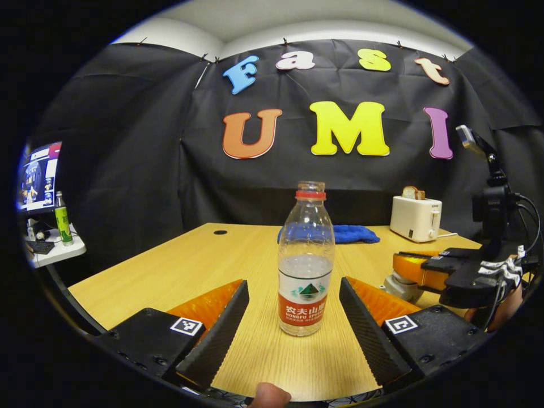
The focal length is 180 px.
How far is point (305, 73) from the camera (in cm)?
61.1
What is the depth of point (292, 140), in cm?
64.1
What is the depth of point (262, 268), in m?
0.347
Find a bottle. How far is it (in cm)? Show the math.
Position in the image: (306, 242)
Edges: (278, 257), (333, 260)
Span in the image = √((333 - 278)² + (260 - 257)²) = 55 px
Physical span ≈ 4.6 cm
Depth = focal length · physical span / span in the image = 180 · 4.6 / 55 = 15.1 cm
